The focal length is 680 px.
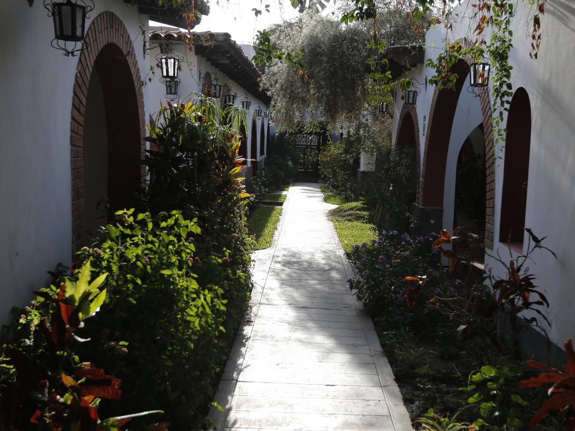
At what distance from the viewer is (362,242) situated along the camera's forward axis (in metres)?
11.1

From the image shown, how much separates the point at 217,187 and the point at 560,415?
4.01 meters

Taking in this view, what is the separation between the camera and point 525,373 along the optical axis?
4.41 metres

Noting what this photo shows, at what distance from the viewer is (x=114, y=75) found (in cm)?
635

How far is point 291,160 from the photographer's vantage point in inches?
1163

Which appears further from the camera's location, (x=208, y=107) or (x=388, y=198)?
(x=388, y=198)

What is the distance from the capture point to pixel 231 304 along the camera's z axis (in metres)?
5.58

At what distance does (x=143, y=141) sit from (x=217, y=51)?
14.6 feet

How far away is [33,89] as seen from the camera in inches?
161

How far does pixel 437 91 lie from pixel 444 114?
0.67 m

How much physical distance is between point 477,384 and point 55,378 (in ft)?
9.70

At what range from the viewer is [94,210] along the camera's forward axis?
7180 millimetres

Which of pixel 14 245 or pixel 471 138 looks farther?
pixel 471 138

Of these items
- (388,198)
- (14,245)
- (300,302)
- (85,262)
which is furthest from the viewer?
(388,198)

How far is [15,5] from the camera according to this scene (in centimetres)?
381

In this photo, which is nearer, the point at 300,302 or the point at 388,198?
the point at 300,302

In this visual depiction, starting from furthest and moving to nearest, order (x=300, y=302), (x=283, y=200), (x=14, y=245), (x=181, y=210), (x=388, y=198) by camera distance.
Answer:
(x=283, y=200) > (x=388, y=198) > (x=300, y=302) > (x=181, y=210) > (x=14, y=245)

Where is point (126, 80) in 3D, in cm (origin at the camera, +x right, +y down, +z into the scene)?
(-146, -123, 639)

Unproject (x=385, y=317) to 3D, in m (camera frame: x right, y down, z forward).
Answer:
(0.91, 0.94, 6.25)

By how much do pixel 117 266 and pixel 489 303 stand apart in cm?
251

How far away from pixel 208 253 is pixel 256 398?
1141 mm

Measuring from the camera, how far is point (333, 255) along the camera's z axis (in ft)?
33.1

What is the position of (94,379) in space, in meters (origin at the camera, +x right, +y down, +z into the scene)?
(-0.67, 0.57, 2.44)
